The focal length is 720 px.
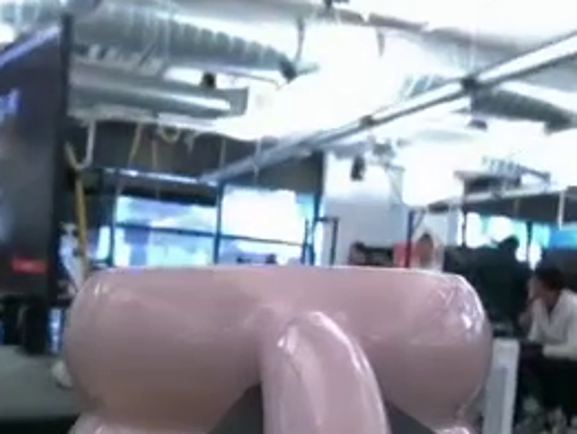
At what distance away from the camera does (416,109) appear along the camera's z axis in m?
5.332

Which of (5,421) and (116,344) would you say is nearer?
(116,344)

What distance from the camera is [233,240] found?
17.479ft

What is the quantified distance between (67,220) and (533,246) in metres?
4.829

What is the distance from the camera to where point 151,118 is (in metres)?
5.364

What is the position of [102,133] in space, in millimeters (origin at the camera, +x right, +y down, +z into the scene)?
(-1378, -603, 5301)

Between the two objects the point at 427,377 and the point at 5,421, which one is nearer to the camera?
the point at 427,377

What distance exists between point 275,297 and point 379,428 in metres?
0.039

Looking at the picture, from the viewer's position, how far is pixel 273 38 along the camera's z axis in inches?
194.02

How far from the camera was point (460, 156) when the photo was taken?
18.388ft

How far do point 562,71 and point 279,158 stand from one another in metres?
2.078

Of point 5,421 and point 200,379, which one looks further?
point 5,421

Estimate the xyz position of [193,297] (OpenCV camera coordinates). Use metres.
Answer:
(-0.016, 0.013, 0.117)

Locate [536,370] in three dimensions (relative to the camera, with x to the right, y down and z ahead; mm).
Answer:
(1717, 1078, 5005)

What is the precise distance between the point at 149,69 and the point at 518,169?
2.835 m

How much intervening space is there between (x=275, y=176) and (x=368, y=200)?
0.727 m

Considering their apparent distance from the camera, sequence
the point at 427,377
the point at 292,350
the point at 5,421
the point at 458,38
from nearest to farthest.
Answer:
the point at 292,350, the point at 427,377, the point at 5,421, the point at 458,38

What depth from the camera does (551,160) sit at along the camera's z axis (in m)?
5.558

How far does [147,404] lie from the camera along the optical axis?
117 mm

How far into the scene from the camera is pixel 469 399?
120 millimetres

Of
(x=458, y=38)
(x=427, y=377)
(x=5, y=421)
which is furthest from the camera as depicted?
(x=458, y=38)

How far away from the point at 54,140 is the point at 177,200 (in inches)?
174.66

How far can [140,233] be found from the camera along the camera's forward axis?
17.288 ft
